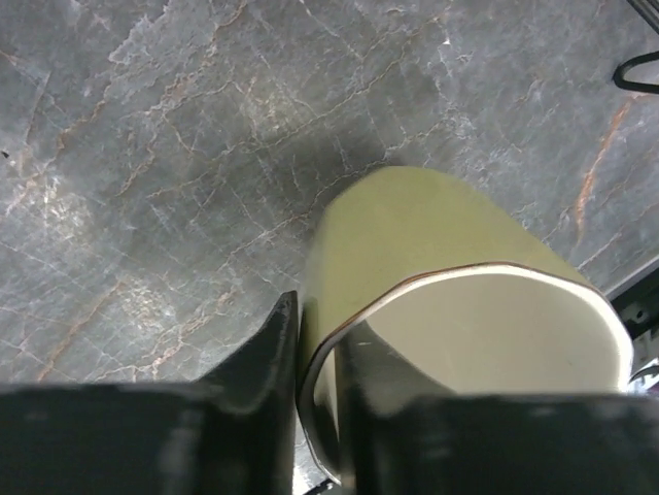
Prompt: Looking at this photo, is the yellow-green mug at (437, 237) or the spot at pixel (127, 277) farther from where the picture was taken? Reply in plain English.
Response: The spot at pixel (127, 277), I'd say.

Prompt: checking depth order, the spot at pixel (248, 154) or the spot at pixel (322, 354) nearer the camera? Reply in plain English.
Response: The spot at pixel (322, 354) is the nearer one.

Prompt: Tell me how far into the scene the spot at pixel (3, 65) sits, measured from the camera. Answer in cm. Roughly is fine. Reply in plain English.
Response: It's 15 cm away.

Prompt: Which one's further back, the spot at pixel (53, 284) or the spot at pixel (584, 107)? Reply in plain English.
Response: The more distant is the spot at pixel (584, 107).

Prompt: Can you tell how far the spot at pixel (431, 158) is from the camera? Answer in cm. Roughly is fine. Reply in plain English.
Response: About 22 cm.

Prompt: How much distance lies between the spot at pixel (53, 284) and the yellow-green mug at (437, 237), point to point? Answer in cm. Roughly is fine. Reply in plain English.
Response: Estimated: 15 cm.

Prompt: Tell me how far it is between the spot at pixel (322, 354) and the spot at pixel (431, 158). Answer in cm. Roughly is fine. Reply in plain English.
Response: Roughly 14 cm in a straight line.

